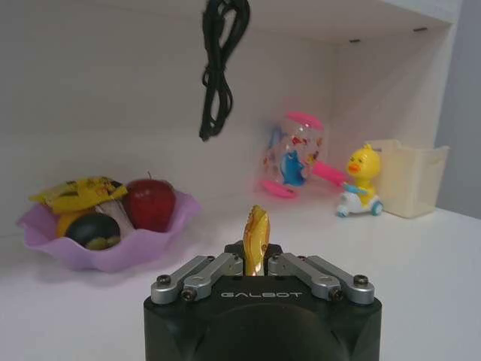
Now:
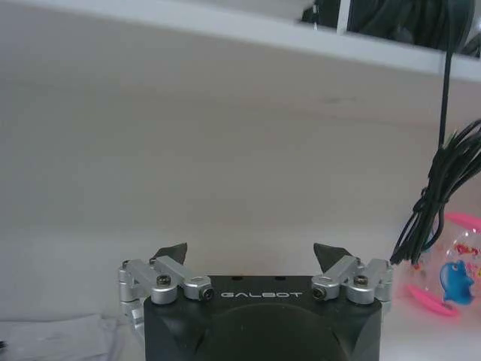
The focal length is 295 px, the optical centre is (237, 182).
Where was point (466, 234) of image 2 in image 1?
[301, 129]
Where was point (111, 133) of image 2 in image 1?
out of view
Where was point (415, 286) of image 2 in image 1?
[267, 179]
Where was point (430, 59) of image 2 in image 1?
out of view
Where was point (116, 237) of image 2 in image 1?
out of view
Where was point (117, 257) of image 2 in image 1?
out of view
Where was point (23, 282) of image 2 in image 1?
out of view
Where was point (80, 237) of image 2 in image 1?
out of view
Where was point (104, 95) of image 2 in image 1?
out of view
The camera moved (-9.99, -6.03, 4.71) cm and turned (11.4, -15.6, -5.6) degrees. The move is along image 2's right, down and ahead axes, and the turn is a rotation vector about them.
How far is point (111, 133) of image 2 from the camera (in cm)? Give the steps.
In image 1: out of view, so can't triangulate
Depth by eye: about 41.4 cm
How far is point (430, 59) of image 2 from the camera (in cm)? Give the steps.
In image 1: out of view, so can't triangulate
Depth by eye: about 24.5 cm
